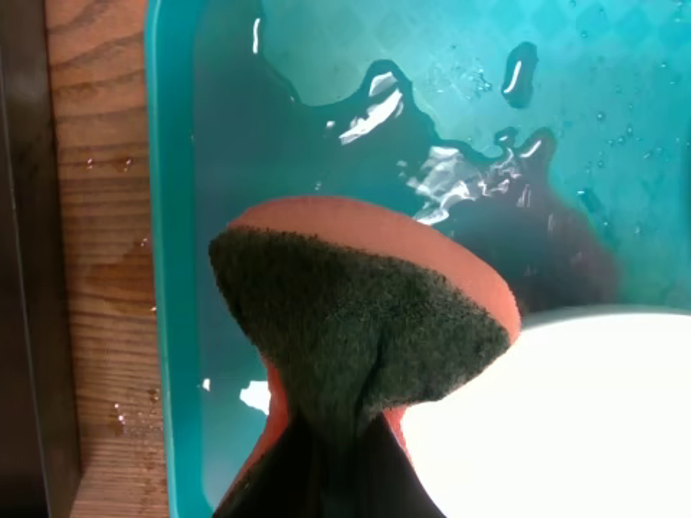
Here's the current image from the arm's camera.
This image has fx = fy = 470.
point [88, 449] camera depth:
23 cm
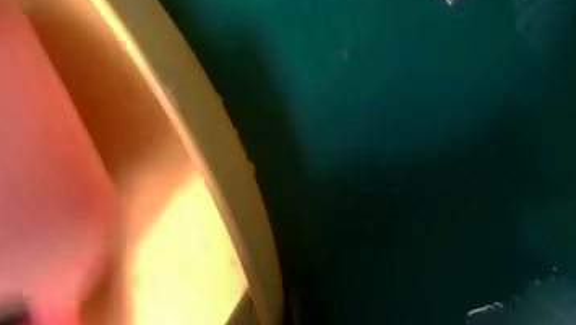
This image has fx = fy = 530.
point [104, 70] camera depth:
9 cm
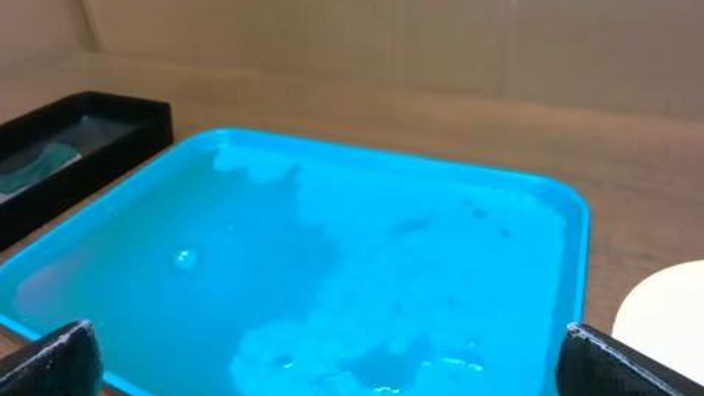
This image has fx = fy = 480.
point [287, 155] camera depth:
52 cm
